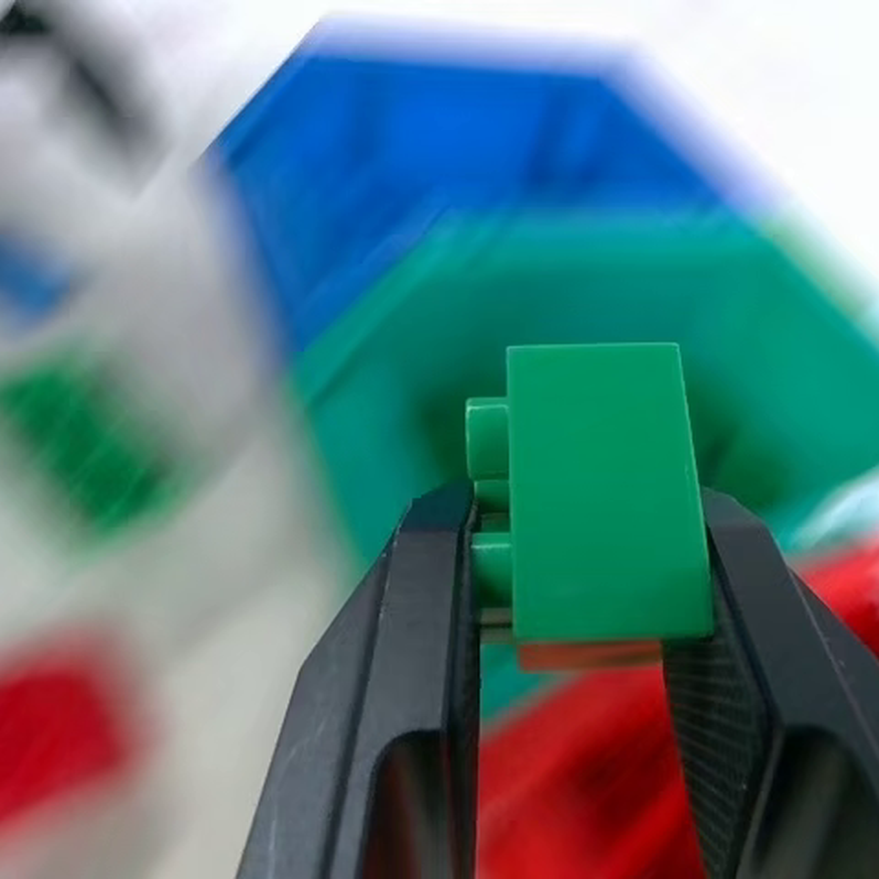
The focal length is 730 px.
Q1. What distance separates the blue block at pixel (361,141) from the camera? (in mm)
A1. Maybe 272 mm.

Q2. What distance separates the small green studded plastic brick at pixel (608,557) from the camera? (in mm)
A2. Maybe 72 mm.

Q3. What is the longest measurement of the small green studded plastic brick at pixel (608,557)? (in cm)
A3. Roughly 3.2 cm at its longest.

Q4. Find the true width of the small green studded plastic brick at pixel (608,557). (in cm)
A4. 1.9 cm or so.

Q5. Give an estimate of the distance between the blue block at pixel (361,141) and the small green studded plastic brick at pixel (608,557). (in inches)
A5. Approximately 9.7 in.

